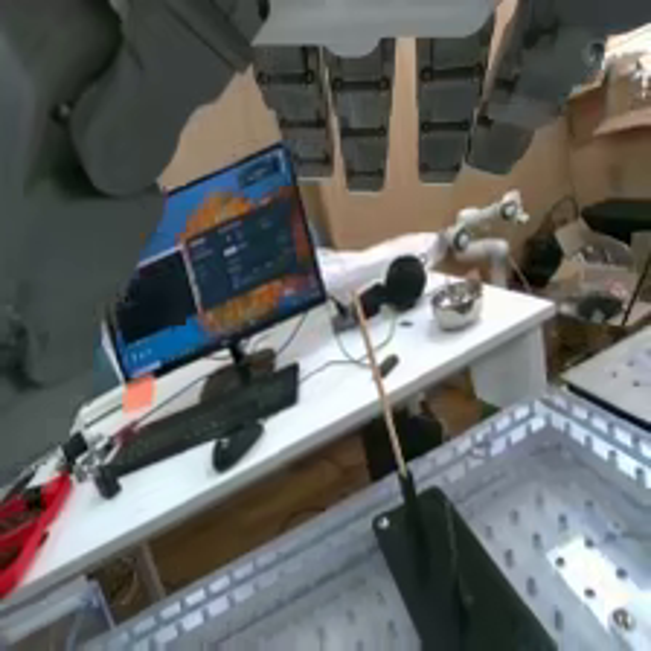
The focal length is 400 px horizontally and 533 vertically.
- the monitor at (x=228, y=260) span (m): 0.505
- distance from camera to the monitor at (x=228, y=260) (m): 1.007
